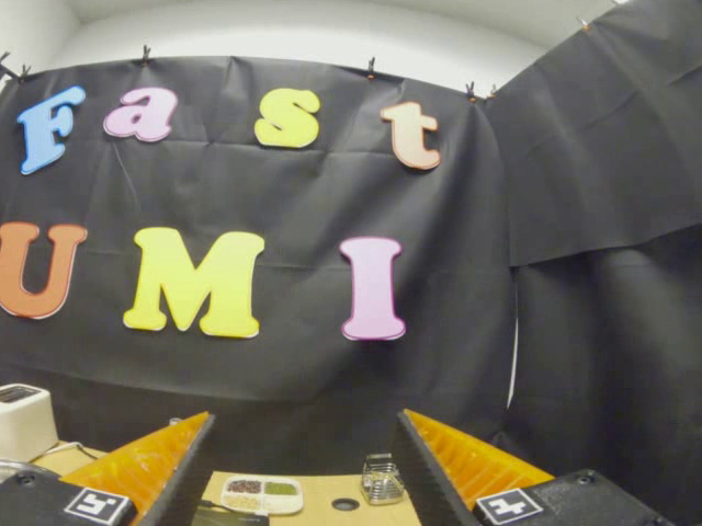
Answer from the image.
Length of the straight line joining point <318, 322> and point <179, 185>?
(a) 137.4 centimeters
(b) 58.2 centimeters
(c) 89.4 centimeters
(b) 58.2 centimeters

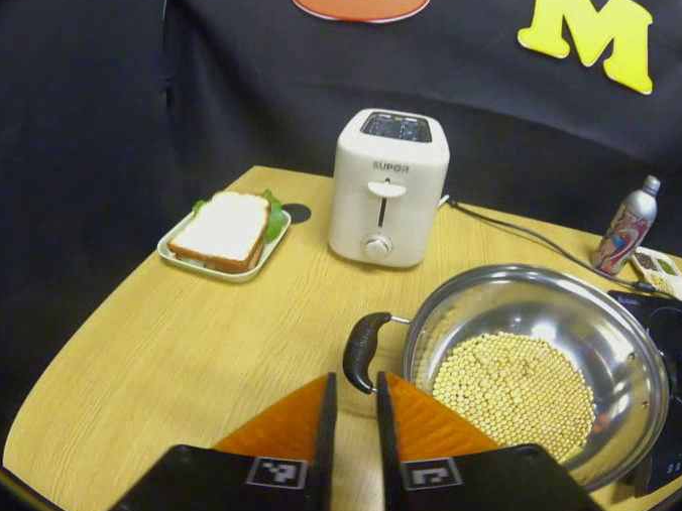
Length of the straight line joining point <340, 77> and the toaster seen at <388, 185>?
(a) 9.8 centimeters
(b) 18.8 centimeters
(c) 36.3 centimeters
(c) 36.3 centimeters

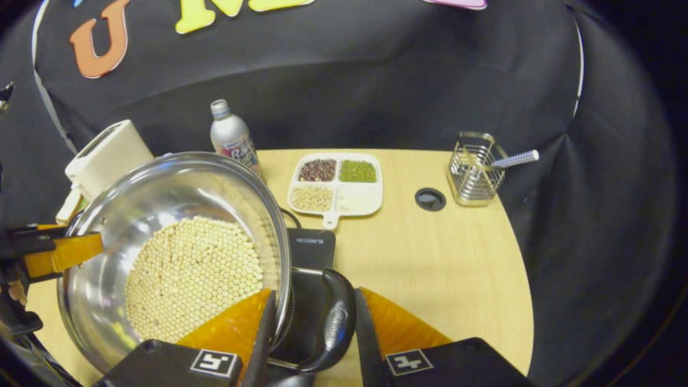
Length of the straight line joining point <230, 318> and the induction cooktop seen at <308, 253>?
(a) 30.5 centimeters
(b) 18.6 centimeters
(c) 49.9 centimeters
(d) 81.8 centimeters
(b) 18.6 centimeters

